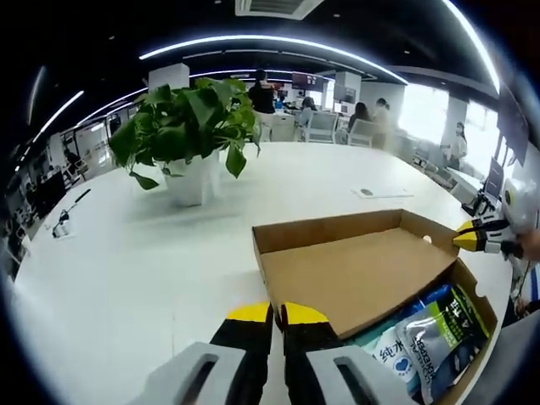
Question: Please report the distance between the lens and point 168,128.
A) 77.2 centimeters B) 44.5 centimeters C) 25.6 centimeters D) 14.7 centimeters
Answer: C)

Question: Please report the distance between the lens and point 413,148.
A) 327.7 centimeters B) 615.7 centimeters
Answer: A)

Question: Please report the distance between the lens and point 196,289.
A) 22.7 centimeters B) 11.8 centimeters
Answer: A)

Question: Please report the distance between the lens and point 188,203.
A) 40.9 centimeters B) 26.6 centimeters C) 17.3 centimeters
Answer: A)

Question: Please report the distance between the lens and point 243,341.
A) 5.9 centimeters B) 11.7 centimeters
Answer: A)

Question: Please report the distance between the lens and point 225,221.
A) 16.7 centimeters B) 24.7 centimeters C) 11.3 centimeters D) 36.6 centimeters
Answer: D)

